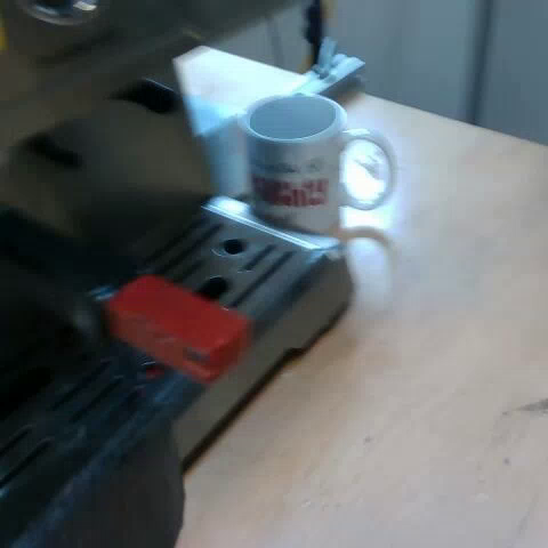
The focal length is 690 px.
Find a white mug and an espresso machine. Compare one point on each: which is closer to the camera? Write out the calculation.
White mug: pixel (308, 153), depth ≈ 52.9 cm
Espresso machine: pixel (112, 204), depth ≈ 45.3 cm
Compare the depths: 45.3 < 52.9
Closer: espresso machine
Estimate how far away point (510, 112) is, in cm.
141.9
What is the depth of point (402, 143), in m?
0.707
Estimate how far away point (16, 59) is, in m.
0.245
